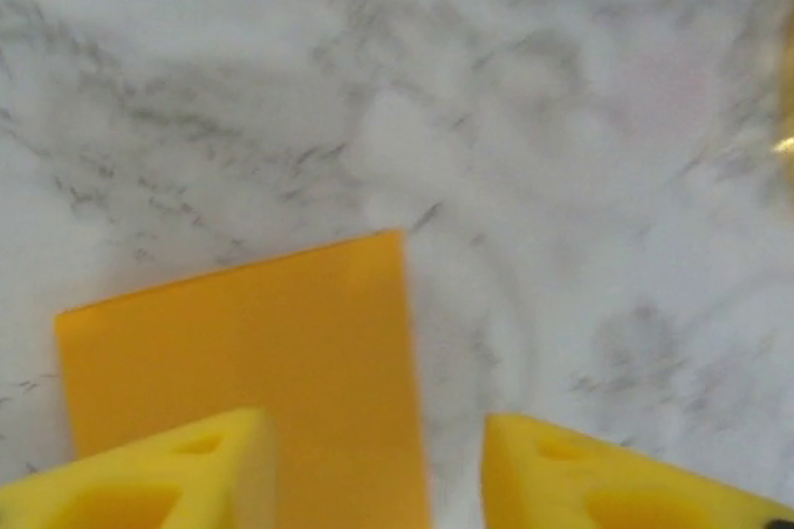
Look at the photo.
Where along the depth axis is the yellow foam block at column 299, row 337, counting from the camera in centimeters?
=> approximately 17.6 cm
Does the end effector have to travel left to line up with the yellow foam block at column 299, row 337?
=> yes
